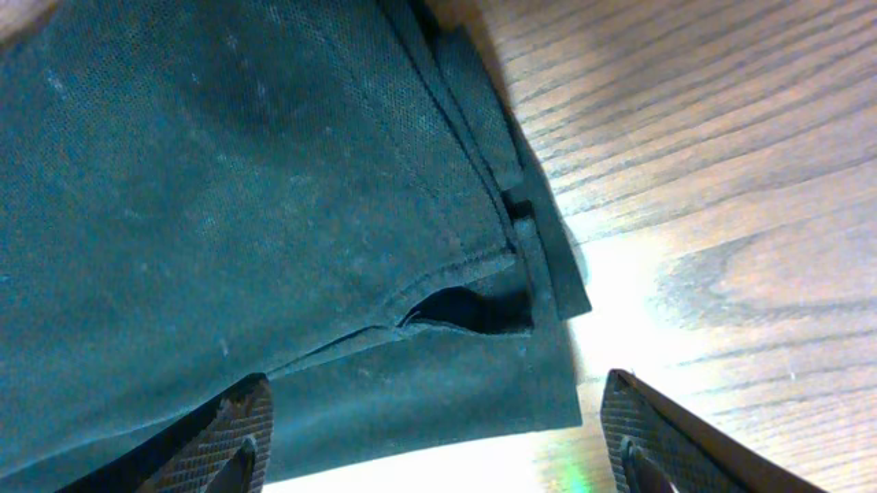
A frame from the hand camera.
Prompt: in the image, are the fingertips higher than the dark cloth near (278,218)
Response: No.

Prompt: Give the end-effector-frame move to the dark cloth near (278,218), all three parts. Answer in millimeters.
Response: Left by 48 millimeters, then up by 22 millimeters, then forward by 54 millimeters.

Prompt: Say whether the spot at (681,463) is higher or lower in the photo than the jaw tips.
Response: Lower.

